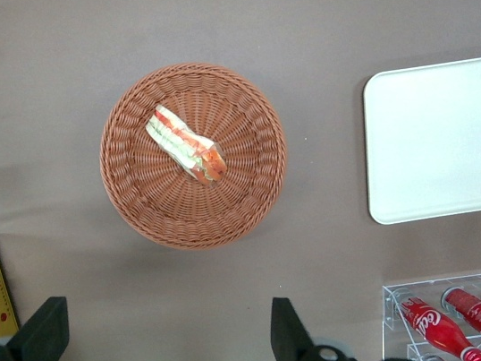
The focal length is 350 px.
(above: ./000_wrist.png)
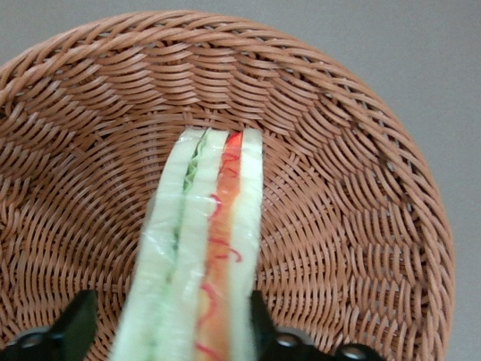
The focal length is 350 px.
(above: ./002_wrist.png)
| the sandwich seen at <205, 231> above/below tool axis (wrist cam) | 33 mm up. |
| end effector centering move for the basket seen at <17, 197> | 98 mm to the left and 40 mm up. |
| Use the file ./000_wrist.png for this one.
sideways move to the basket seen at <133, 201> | 93 mm to the left. |
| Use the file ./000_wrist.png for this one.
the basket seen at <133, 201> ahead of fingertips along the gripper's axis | 414 mm. |
